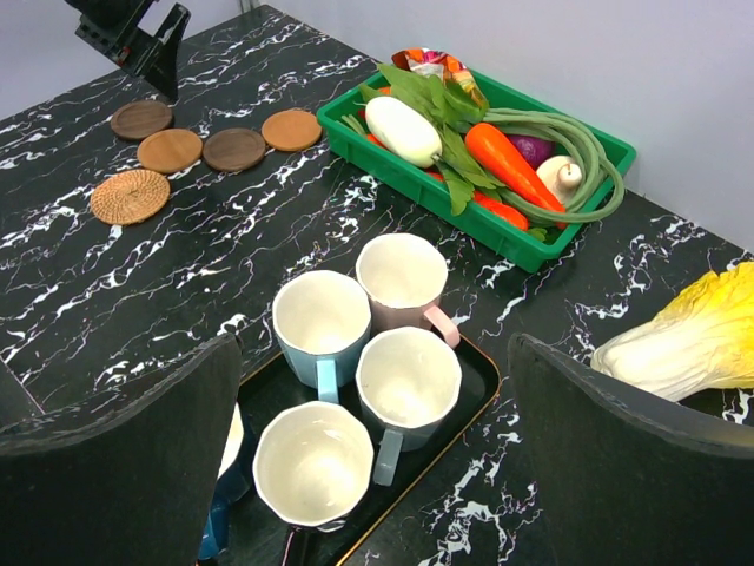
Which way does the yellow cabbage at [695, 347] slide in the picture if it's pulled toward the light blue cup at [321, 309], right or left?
left

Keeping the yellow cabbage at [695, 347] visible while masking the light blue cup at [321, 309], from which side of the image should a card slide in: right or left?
left

